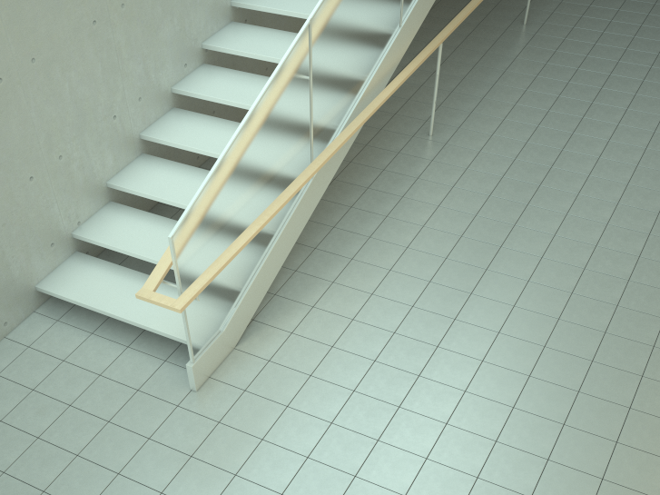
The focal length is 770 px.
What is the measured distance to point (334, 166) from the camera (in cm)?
620

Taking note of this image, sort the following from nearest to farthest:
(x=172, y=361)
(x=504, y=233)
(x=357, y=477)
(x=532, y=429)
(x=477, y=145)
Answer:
(x=357, y=477), (x=532, y=429), (x=172, y=361), (x=504, y=233), (x=477, y=145)

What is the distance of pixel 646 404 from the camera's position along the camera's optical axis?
494cm

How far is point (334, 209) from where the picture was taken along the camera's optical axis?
22.3 ft

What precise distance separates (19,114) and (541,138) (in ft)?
15.0

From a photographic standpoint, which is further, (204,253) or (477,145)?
(477,145)

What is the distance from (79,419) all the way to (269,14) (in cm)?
452

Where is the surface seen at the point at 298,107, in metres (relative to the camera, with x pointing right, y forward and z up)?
(-0.22, 5.47, 0.86)

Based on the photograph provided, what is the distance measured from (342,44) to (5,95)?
2.25 meters

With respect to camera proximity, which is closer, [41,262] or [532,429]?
[532,429]

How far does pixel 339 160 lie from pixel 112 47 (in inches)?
71.0

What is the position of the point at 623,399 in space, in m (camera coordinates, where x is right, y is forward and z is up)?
(1.87, 4.98, -0.96)

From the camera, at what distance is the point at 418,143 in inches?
302

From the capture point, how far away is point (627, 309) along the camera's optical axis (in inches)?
225

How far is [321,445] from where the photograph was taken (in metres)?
4.65

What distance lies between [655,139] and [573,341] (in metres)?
2.96

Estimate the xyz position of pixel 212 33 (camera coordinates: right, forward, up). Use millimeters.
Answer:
(-996, 7169, 1713)

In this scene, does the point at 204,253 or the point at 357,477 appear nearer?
the point at 357,477

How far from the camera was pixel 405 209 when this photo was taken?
6790 millimetres

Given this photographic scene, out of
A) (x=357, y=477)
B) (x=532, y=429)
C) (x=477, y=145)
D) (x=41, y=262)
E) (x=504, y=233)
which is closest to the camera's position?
(x=357, y=477)

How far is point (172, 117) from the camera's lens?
6716mm

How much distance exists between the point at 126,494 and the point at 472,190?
4.05m

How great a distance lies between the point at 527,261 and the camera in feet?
20.3
